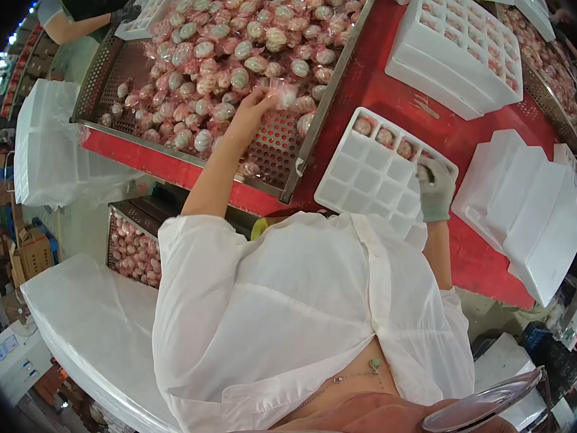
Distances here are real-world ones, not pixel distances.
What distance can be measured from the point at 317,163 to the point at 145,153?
584mm

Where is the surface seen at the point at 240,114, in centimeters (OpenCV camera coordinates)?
(-8.8, -18.4, 37.0)

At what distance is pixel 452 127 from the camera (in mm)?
498

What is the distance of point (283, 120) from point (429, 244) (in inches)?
18.42

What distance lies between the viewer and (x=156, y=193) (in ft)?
4.29

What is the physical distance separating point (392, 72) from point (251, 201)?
54.9 cm

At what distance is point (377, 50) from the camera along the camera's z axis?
19.09 inches

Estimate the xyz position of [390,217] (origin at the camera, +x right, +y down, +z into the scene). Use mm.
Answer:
(248, 1, 503)

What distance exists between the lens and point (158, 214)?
1092mm

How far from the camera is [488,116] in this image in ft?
1.25

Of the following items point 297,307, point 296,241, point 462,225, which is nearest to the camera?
point 297,307

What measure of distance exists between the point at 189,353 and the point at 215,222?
8.08 inches

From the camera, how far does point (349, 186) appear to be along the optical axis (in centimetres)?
50.1

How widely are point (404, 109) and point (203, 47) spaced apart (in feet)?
1.89

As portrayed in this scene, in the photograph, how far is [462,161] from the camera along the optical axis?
1.655 feet

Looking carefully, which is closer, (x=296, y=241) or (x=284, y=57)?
(x=296, y=241)

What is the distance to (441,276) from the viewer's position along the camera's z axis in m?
0.34

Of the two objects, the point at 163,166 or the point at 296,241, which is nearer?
the point at 296,241

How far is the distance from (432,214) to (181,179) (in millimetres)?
665

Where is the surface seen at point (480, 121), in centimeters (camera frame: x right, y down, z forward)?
(55.3, -28.3, 42.0)

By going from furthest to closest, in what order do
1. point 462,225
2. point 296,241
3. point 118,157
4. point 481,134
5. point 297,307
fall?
1. point 118,157
2. point 462,225
3. point 481,134
4. point 296,241
5. point 297,307

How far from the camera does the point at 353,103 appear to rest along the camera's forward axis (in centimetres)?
52.8

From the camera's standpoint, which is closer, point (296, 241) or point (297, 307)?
point (297, 307)
